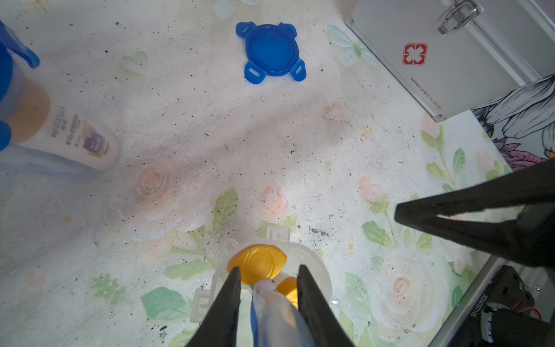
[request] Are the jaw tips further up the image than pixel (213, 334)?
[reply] Yes.
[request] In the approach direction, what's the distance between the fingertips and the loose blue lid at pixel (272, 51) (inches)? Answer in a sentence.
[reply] The along-axis distance from the fingertips to the loose blue lid at pixel (272, 51) works out to 12 inches.
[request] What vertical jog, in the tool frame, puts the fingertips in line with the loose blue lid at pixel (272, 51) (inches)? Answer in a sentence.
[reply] To line the gripper up with the loose blue lid at pixel (272, 51) in its own frame, it must move 4 inches up.
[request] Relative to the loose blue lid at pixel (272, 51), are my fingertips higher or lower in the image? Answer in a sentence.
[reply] The fingertips are lower in the image.
